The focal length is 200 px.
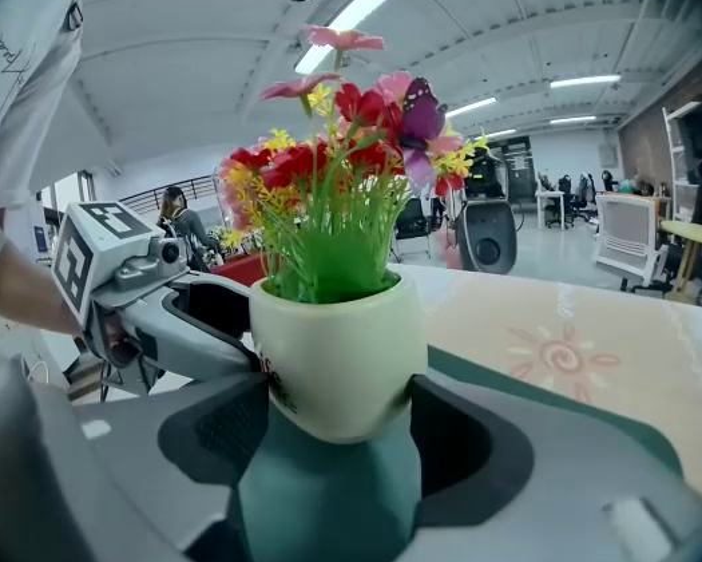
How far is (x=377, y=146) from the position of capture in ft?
0.248

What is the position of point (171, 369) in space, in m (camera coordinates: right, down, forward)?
(-0.109, 0.056, 0.092)

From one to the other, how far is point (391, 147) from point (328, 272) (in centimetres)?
6.2

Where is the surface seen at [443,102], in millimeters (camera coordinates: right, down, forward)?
(1725, -3261, 2740)

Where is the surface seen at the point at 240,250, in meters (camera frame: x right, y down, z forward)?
(-1.235, -0.333, 2.037)

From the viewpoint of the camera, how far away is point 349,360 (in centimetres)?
7.8

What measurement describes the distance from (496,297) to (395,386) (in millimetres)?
234

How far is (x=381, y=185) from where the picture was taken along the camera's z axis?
0.084 metres

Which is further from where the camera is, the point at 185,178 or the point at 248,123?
the point at 185,178

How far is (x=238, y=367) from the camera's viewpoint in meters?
0.100

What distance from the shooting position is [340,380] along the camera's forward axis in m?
0.080

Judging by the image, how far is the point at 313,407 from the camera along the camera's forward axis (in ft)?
0.279

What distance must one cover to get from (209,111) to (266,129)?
1.021 meters

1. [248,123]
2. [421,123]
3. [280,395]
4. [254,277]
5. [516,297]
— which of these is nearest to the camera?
[421,123]

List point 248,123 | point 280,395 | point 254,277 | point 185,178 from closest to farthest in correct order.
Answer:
point 280,395
point 254,277
point 248,123
point 185,178

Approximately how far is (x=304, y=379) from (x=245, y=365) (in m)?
0.043

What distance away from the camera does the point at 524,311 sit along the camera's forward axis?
19.3 cm

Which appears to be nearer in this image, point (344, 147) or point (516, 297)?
point (344, 147)

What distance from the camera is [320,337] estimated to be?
0.077 m

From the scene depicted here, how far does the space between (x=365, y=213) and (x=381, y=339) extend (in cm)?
5.5

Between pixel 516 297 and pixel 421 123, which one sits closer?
pixel 421 123

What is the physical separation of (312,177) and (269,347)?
8.0 cm

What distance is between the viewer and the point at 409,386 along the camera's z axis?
9.1cm
